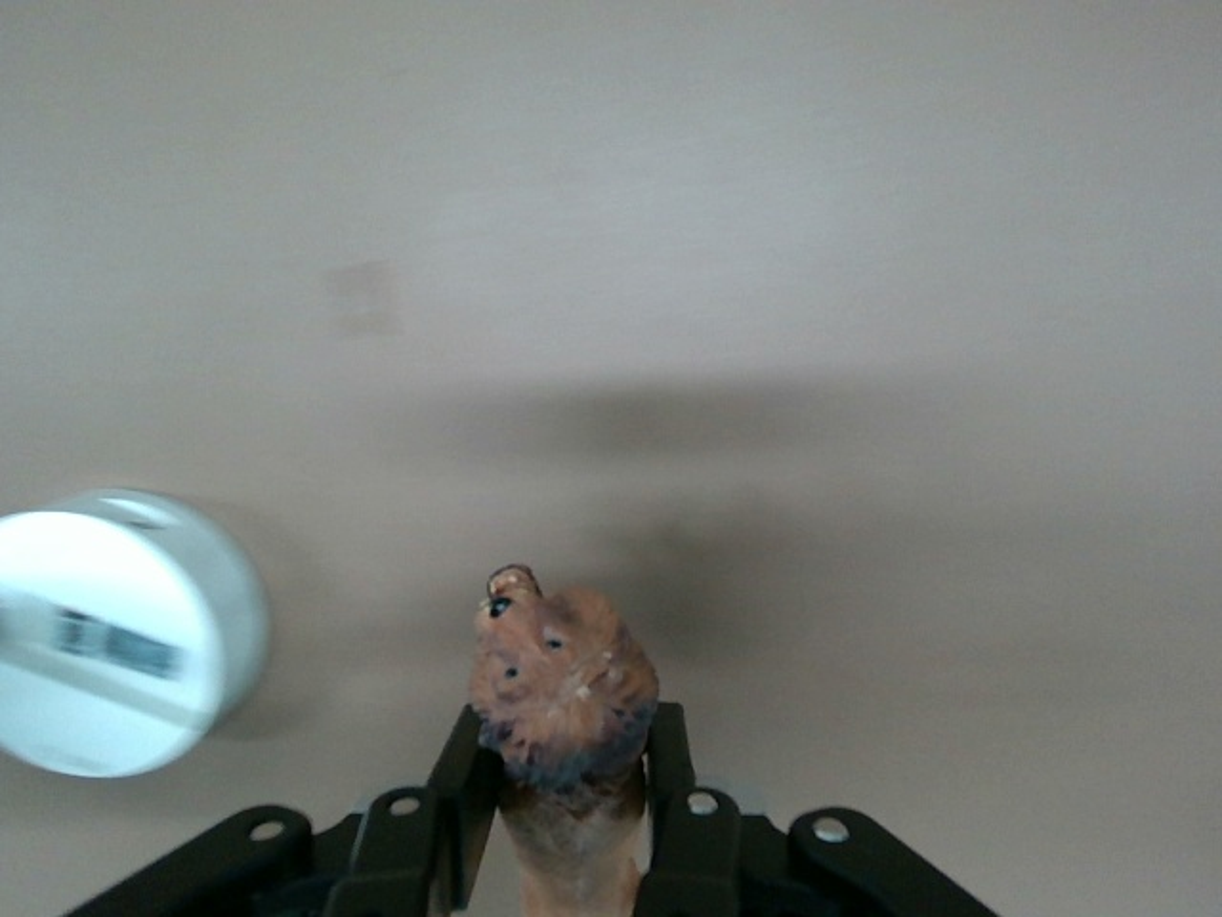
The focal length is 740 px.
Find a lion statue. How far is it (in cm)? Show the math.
Position in the image: (566, 675)
Edge pixels: (480, 737), (644, 748)
Apparent size = sqrt((644 - 480)^2 + (748 - 737)^2) = 164 px
Real size ≈ 3.0 cm
Distance from the camera = focal length * real size / apparent size = 740 * 3.0 / 164 = 13.5 cm
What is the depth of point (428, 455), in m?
0.312
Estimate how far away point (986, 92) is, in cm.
27.3
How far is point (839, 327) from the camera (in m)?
0.293
